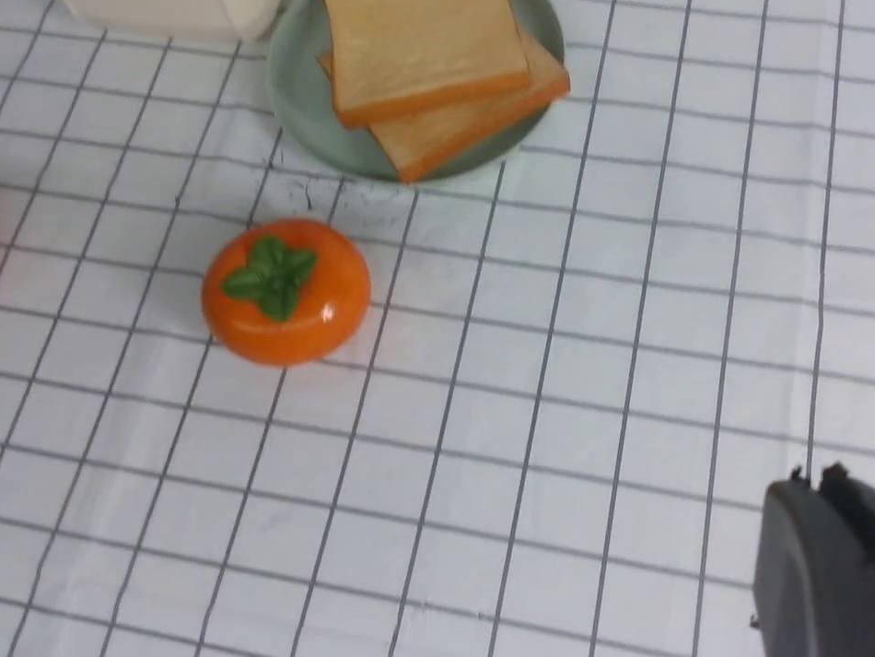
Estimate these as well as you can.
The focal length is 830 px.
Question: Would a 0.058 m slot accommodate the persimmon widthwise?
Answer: no

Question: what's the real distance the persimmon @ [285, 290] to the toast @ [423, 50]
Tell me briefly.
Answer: Best guess: 0.169 m.

